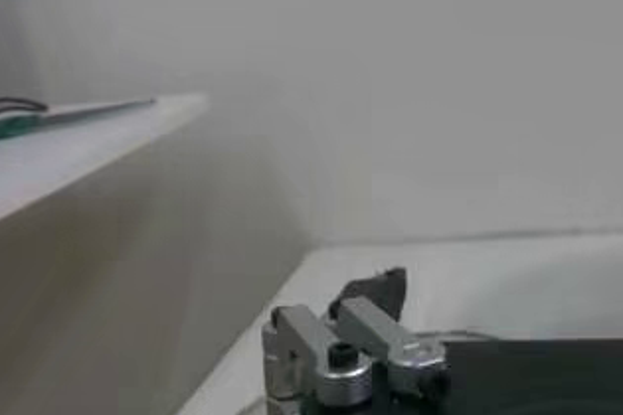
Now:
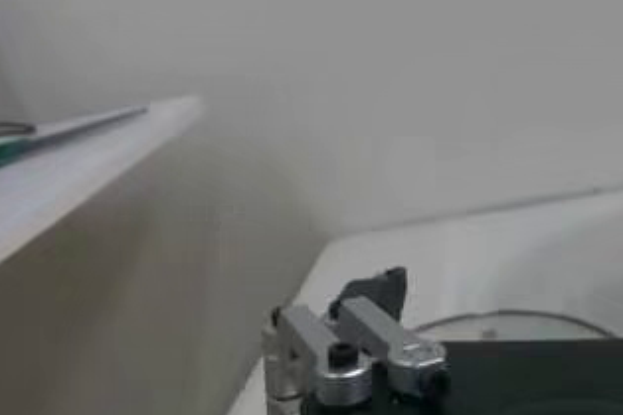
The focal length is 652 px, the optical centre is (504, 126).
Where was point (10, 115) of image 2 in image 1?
[27, 94]
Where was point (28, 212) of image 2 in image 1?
[34, 178]
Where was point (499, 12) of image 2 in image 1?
[499, 50]
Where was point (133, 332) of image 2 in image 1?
[109, 318]
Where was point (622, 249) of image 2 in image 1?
[589, 288]
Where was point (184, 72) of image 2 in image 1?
[196, 71]
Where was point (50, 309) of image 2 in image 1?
[32, 285]
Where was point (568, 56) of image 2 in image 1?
[560, 98]
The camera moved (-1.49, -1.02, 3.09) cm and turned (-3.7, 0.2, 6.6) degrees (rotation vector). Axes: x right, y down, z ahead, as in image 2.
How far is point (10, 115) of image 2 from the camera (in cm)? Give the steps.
In image 1: (27, 94)
Lens distortion: too large to triangulate
Estimated depth ≈ 72.9 cm
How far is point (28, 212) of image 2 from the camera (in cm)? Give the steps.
In image 1: (34, 178)
Lens distortion: too large to triangulate
Estimated depth ≈ 39.1 cm
